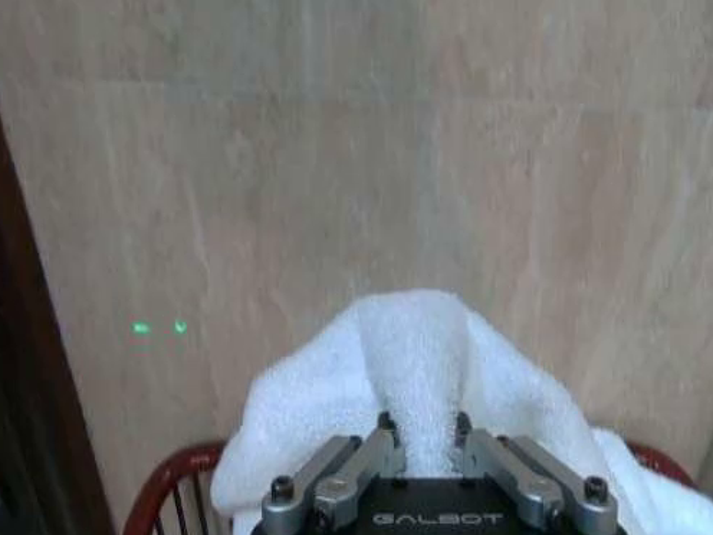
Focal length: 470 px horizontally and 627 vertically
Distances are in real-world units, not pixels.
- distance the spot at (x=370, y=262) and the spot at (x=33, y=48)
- 245 millimetres.
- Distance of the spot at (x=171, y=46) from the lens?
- 309 millimetres.
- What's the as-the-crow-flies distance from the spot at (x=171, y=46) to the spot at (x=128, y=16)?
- 28 millimetres.
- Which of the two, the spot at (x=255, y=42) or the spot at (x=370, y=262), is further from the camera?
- The spot at (x=370, y=262).
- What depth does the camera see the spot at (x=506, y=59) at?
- 295 millimetres.
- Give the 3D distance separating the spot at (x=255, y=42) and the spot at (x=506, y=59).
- 163 millimetres.
